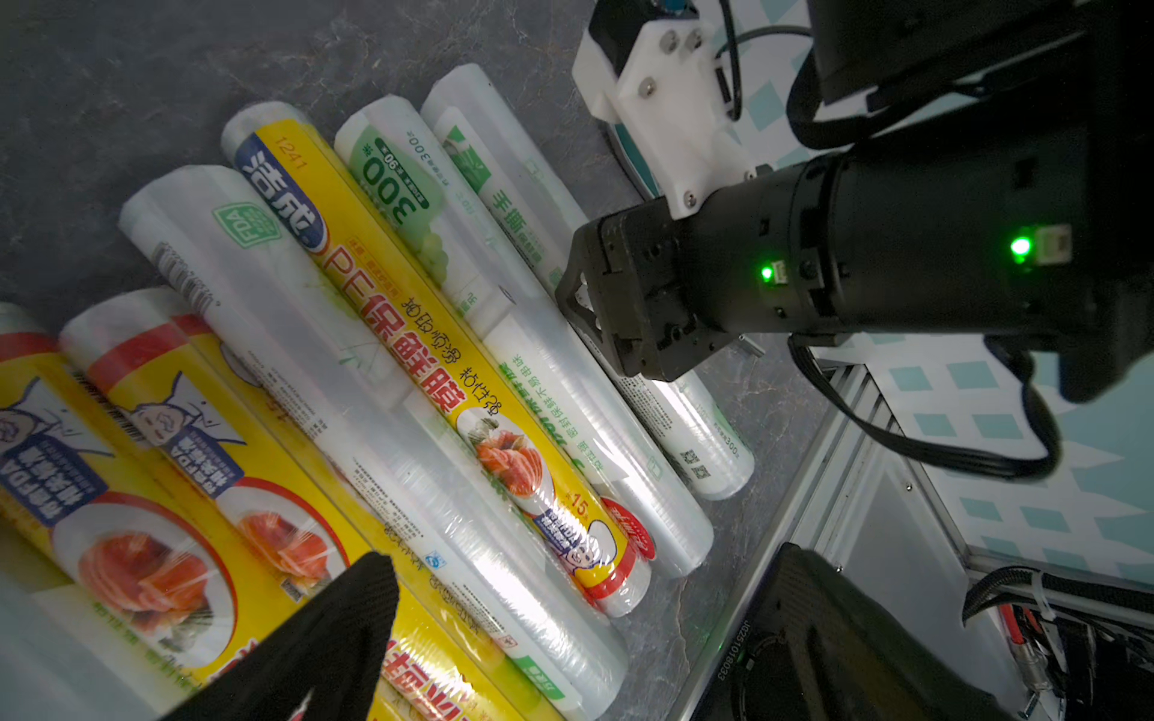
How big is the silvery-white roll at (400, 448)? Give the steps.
Actual size ≈ 29.8 cm
Endpoints: (160, 178), (616, 691)
Apparent size = √((616 − 160)² + (691 − 178)²) = 686 px
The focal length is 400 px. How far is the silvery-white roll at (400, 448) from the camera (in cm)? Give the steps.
Depth = focal length × actual size ÷ apparent size = 400 × 29.8 ÷ 686 = 17.4 cm
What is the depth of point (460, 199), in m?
0.213
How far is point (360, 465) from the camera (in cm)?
17.4
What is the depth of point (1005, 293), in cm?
9.3
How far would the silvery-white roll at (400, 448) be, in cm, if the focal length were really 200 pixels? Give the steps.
Depth = focal length × actual size ÷ apparent size = 200 × 29.8 ÷ 686 = 8.7 cm
